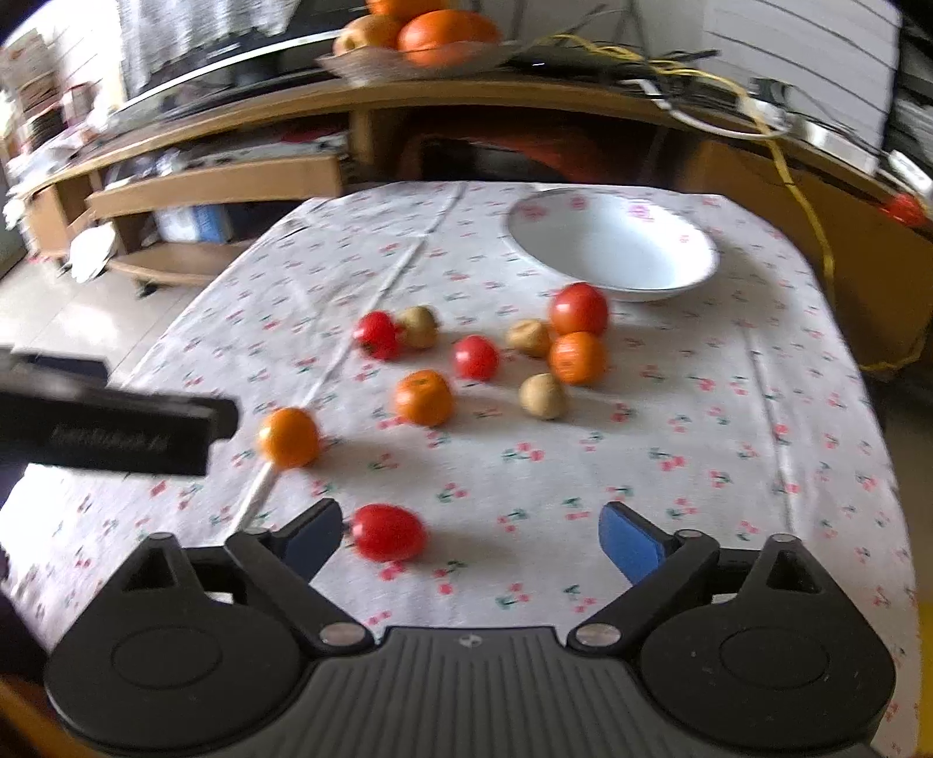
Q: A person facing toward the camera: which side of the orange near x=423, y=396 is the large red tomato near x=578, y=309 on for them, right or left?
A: left
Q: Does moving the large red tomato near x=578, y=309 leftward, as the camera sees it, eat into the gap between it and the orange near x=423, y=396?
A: yes
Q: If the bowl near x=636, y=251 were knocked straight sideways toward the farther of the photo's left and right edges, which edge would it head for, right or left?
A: left
